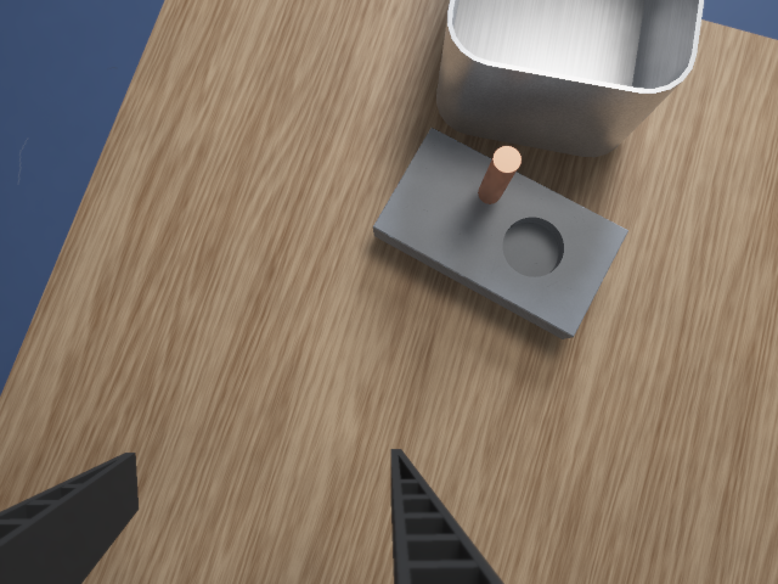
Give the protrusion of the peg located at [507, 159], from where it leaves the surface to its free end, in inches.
1.5 inches

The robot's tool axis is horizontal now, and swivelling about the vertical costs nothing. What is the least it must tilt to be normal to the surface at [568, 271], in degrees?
90 deg

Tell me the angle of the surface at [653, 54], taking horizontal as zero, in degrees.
90 deg

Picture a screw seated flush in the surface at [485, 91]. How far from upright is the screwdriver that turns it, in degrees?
90 deg

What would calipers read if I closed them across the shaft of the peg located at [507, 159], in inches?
0.4 inches

